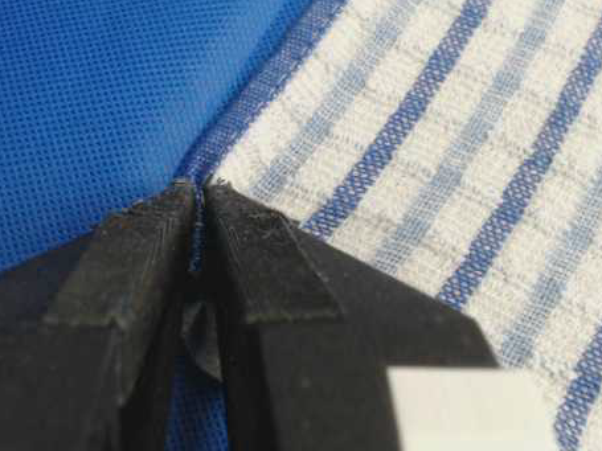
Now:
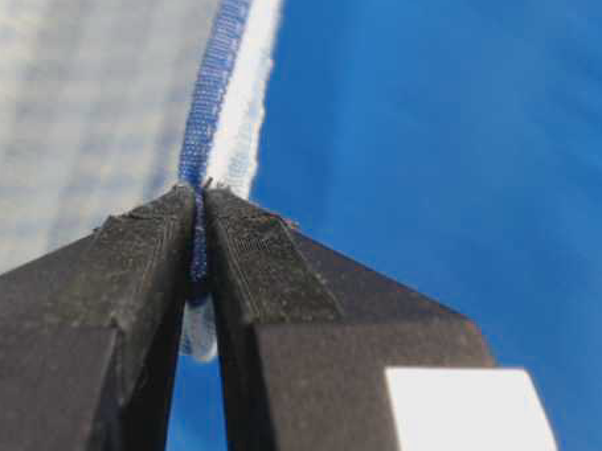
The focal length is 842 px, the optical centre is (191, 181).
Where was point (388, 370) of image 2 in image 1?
on the gripper
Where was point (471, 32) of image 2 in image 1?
out of view
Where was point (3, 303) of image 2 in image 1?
on the gripper
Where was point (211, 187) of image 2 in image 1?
moved
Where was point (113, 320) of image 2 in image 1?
on the gripper
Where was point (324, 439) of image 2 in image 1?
on the gripper
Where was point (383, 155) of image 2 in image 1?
out of view
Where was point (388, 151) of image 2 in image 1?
out of view
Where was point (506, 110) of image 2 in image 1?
out of view
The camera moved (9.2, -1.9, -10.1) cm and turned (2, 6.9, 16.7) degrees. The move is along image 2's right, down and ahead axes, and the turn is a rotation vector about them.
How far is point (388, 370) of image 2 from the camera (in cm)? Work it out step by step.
In image 1: it moves with the camera, so can't triangulate
Depth ≈ 7.9 cm
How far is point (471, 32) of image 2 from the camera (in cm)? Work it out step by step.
In image 1: out of view, so can't triangulate
Depth ≈ 29.2 cm
